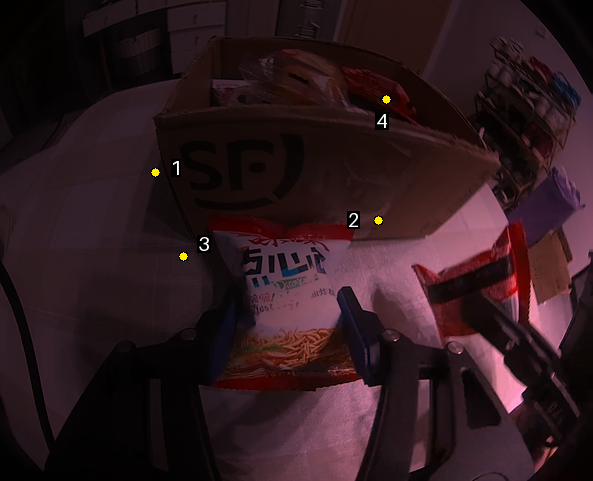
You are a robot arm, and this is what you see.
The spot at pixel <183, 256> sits 15 centimeters from the camera.
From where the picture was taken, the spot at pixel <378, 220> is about 15 centimeters away.
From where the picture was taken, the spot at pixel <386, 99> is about 16 centimeters away.
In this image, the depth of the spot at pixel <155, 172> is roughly 18 centimeters.
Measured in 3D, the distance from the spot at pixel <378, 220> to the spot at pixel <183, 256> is 14 centimeters.
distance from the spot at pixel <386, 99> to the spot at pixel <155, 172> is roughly 22 centimeters
